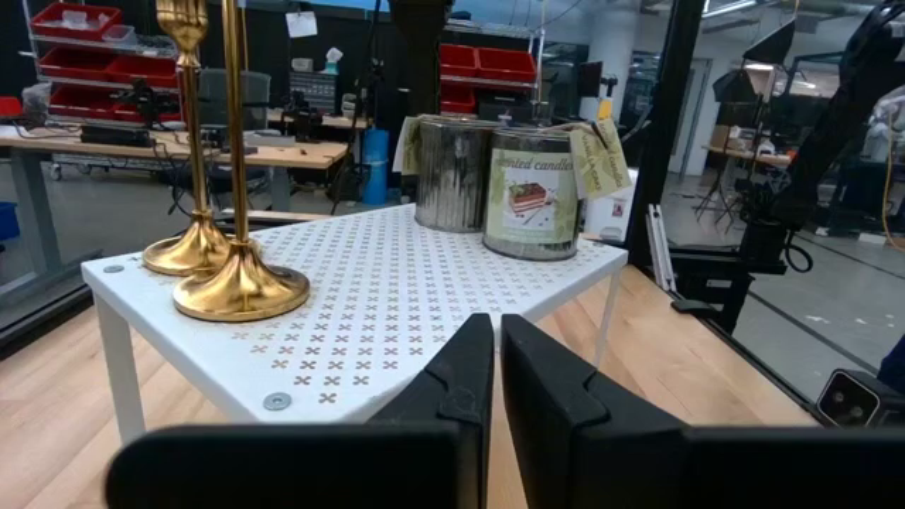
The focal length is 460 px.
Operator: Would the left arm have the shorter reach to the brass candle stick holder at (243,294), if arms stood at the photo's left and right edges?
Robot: yes
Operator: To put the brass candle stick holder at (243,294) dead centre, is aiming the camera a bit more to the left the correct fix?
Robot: yes
